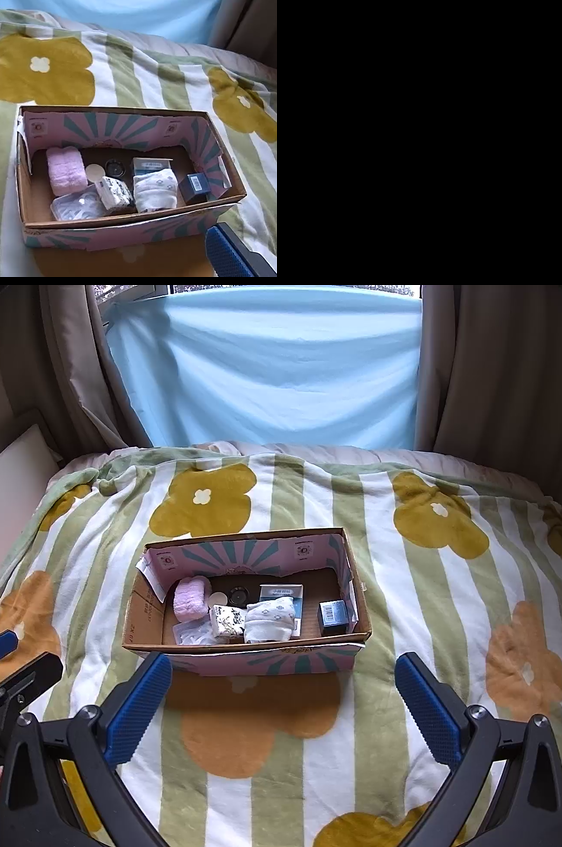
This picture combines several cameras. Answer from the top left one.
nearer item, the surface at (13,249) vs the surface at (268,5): The surface at (13,249).
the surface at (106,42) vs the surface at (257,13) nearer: The surface at (106,42).
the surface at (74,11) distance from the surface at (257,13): 59.7 centimetres.
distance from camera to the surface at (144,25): 85.4 centimetres.
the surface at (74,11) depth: 78.9 centimetres.
